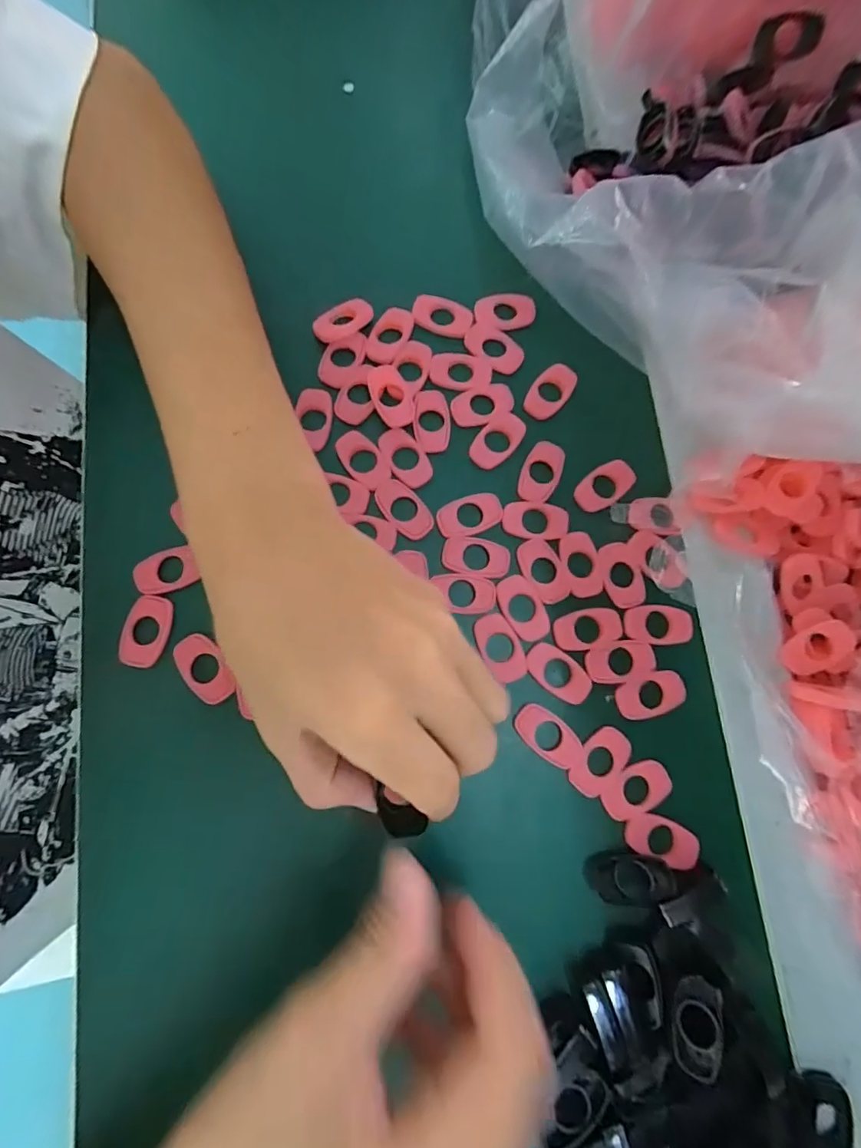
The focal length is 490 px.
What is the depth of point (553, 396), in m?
0.250
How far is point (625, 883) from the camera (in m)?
0.202
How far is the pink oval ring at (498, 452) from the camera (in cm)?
24.8
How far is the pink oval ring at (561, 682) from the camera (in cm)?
22.8
